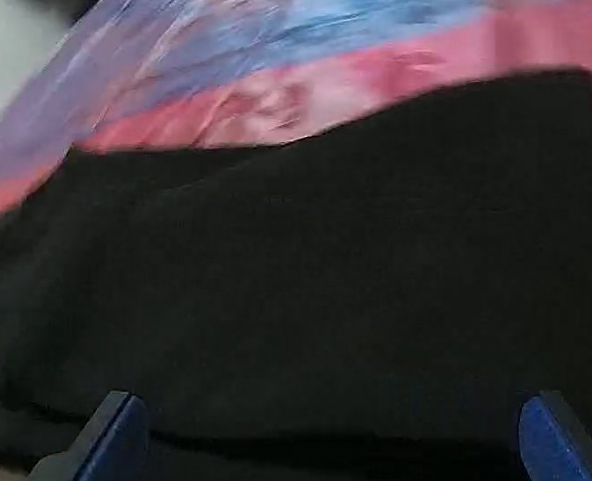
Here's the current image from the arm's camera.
The spot at pixel column 240, row 447 is at a depth of 184 mm.
The scene depth at the spot at pixel column 347, row 383 is 174 mm.
The spot at pixel column 188, row 370 lies at a distance from the spot at pixel column 240, row 447 of about 44 mm.
